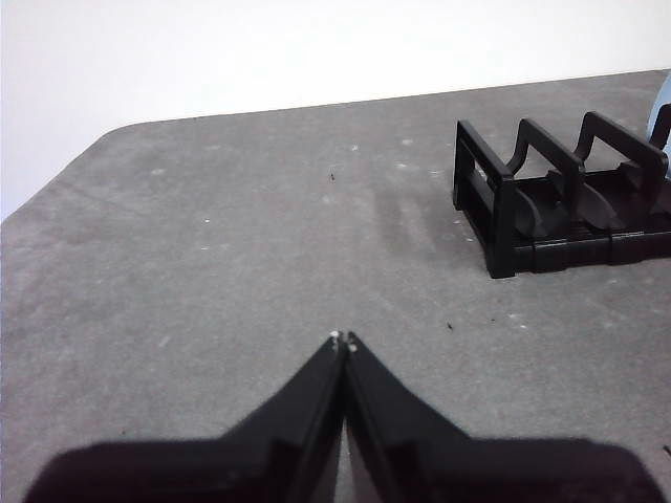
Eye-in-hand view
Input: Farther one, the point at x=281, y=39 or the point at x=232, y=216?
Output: the point at x=281, y=39
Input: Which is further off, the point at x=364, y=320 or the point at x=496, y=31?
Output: the point at x=496, y=31
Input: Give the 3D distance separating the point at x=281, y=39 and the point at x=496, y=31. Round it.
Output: 33 centimetres
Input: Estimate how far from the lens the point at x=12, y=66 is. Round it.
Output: 70 centimetres
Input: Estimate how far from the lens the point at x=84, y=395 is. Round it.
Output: 28 centimetres
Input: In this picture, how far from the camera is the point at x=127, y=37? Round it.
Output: 70 centimetres
